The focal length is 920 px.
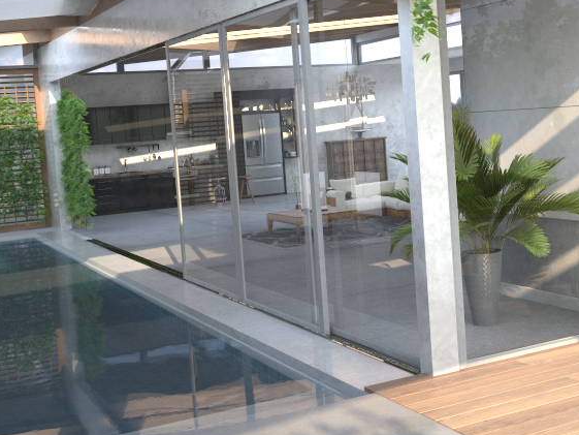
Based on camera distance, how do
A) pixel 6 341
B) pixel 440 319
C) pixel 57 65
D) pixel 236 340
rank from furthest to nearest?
pixel 57 65
pixel 6 341
pixel 236 340
pixel 440 319

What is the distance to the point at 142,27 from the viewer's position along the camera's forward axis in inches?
441

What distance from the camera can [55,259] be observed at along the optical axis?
13.8 meters

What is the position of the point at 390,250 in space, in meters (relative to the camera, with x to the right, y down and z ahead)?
(0.72, 0.23, 6.49)

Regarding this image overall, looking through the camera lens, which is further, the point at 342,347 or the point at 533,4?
the point at 342,347

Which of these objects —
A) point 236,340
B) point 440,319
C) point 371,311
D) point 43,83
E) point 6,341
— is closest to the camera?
point 440,319

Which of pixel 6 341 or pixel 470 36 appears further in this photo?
pixel 6 341

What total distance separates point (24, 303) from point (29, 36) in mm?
7574

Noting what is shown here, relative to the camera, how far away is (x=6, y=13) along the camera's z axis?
13.0 m

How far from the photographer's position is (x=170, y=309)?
30.8ft

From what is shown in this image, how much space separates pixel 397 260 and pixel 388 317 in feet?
1.54

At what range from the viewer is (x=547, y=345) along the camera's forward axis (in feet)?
20.9

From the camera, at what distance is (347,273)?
23.5 feet

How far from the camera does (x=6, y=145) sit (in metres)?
17.6

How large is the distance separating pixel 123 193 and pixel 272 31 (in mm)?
12698

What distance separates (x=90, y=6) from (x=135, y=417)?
873 cm

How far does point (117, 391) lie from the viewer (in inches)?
261

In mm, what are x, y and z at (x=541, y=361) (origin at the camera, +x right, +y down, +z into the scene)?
(1691, 965, 6103)

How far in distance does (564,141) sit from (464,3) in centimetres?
125

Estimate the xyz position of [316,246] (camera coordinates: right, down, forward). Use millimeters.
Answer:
(218, 231, 7391)

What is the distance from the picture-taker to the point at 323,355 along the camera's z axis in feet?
22.5

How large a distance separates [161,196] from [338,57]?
13.8 metres

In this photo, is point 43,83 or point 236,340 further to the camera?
point 43,83
